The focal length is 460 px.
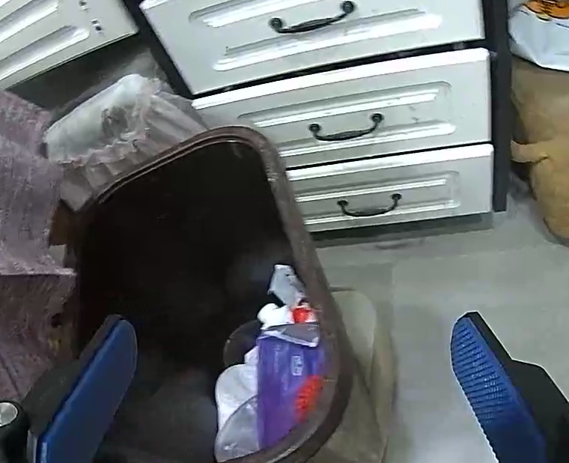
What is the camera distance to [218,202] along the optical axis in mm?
474

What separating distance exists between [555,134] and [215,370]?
639mm

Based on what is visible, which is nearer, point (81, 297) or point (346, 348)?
point (346, 348)

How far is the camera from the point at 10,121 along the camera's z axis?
358 millimetres

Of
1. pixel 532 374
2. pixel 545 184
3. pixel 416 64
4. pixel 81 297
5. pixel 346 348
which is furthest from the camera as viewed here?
pixel 545 184

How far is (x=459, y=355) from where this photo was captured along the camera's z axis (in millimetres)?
109

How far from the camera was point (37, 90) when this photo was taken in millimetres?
757

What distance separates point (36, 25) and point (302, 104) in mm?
427

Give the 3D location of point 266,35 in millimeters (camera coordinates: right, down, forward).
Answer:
(-25, -259, 573)

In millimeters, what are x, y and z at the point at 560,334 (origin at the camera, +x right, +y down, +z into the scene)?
(476, 187, 684)

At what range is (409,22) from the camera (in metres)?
0.529

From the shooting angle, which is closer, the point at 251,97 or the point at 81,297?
the point at 81,297

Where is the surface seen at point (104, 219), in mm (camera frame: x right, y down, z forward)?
(-177, -10, 428)

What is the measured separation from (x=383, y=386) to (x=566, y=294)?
0.387 meters

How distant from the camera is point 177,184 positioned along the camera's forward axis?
0.447 meters

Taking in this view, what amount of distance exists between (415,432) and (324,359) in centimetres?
54.5

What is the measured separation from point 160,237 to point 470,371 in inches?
16.64

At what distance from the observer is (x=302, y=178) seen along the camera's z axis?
2.548ft

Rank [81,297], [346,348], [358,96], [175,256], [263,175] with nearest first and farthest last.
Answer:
1. [346,348]
2. [81,297]
3. [263,175]
4. [175,256]
5. [358,96]

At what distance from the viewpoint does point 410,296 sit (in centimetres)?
83.7

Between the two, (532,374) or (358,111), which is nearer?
(532,374)

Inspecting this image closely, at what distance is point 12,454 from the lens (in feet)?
0.212
